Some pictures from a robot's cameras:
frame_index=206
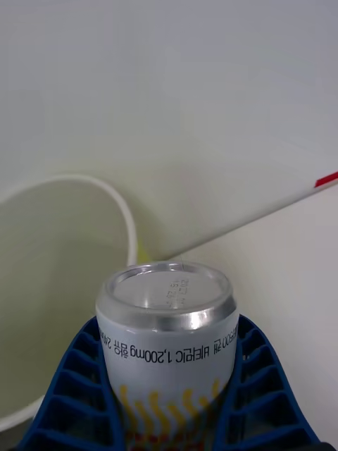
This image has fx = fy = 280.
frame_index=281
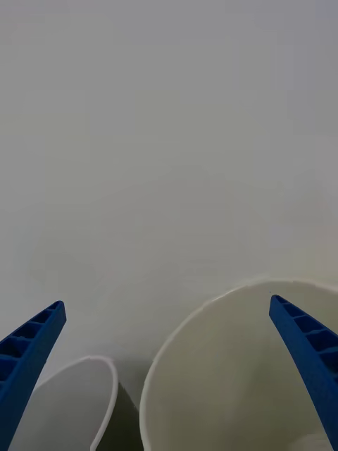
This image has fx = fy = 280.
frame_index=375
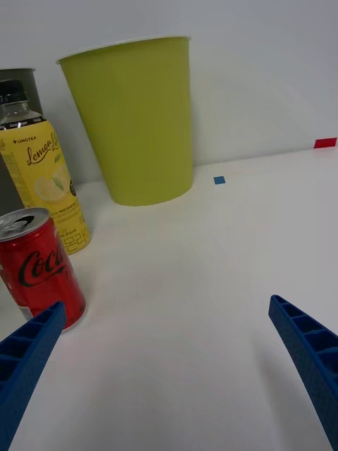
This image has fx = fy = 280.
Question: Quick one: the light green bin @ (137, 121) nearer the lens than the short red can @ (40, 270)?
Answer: no

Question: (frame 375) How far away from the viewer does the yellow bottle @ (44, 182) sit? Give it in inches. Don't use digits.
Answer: twelve inches

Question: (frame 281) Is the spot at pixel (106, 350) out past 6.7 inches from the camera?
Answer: yes

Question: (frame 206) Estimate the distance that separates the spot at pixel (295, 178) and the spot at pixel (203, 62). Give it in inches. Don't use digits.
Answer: nine inches

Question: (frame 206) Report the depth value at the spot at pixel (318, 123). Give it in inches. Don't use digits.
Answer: thirteen inches

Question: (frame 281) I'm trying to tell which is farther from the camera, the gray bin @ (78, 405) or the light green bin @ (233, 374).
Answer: the gray bin

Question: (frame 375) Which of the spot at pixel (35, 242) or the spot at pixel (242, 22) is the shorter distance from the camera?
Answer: the spot at pixel (35, 242)

